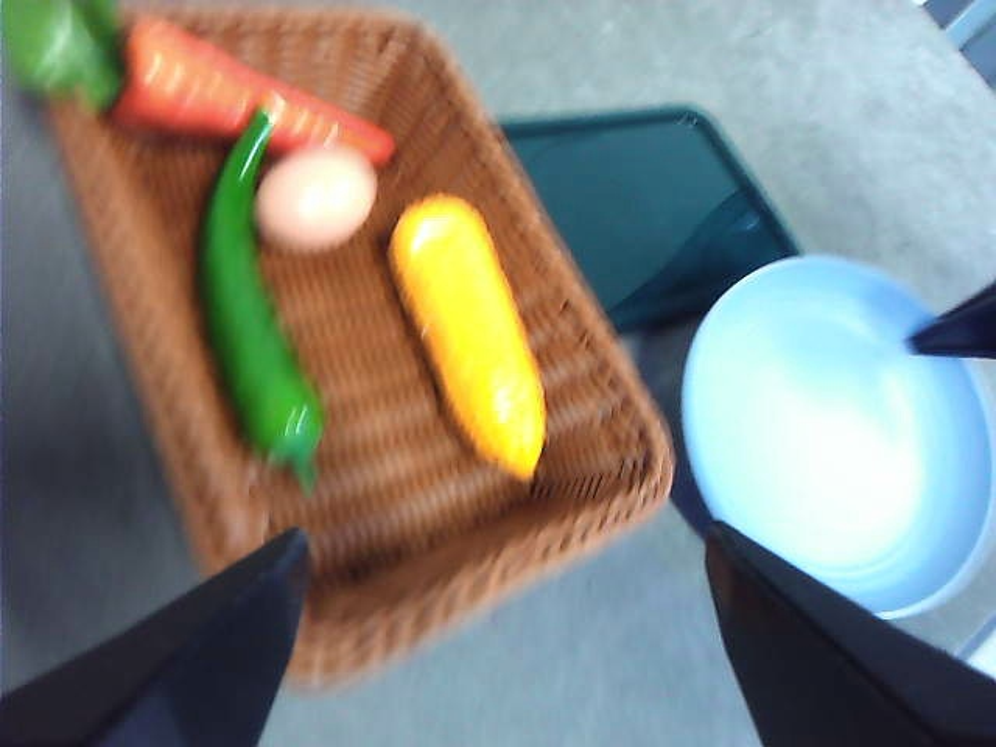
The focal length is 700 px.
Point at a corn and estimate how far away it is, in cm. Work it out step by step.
Location: (466, 360)
Endpoints: (420, 201), (526, 480)
Size in pixels = √((526 − 420)² + (480 − 201)²) = 298 px
True size ≈ 14.2 cm
Distance from the camera = focal length × true size ÷ size in pixels = 700 × 14.2 ÷ 298 = 33.4 cm
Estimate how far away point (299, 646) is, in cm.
22.2
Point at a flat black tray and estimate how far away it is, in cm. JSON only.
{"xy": [638, 204], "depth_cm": 49.1}
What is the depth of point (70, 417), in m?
0.289
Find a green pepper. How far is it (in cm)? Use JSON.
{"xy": [251, 327], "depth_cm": 29.0}
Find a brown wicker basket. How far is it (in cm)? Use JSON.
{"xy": [389, 545], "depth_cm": 30.3}
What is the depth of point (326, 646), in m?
0.225
